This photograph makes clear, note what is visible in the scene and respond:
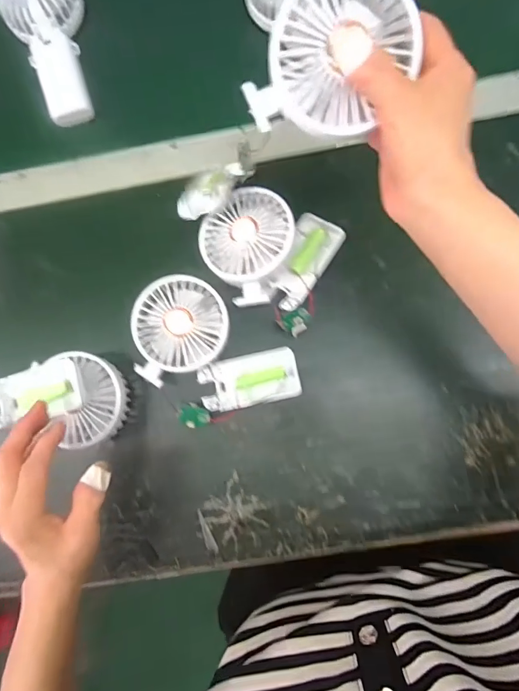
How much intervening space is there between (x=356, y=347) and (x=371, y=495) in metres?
0.143

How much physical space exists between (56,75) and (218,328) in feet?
1.097

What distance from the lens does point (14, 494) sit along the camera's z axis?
28.1 centimetres

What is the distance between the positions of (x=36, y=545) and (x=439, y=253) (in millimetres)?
339

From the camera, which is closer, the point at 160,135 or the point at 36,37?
the point at 36,37

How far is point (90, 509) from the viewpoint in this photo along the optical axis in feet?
0.948

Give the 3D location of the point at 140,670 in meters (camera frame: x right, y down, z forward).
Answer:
(-0.156, 0.428, 0.502)

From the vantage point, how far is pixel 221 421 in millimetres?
397

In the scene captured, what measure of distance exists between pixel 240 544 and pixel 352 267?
0.953 feet

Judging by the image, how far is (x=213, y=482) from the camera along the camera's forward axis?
39.2 cm

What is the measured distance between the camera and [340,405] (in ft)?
1.302

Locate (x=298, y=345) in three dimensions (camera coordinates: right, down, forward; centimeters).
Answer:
(3.8, 0.1, 39.9)

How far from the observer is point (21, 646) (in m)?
0.294

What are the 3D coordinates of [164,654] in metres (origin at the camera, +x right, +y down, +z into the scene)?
(-0.128, 0.420, 0.520)

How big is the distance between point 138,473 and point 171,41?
1.820 feet

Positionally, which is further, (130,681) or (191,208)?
(130,681)

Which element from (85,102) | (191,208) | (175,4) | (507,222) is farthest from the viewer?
(175,4)

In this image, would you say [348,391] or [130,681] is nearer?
[348,391]

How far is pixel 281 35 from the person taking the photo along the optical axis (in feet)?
0.842

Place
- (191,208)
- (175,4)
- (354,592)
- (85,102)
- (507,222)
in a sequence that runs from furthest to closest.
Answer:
(175,4) → (85,102) → (191,208) → (354,592) → (507,222)

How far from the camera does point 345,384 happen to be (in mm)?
399

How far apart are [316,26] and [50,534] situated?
14.35 inches

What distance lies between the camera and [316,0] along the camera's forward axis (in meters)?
0.254
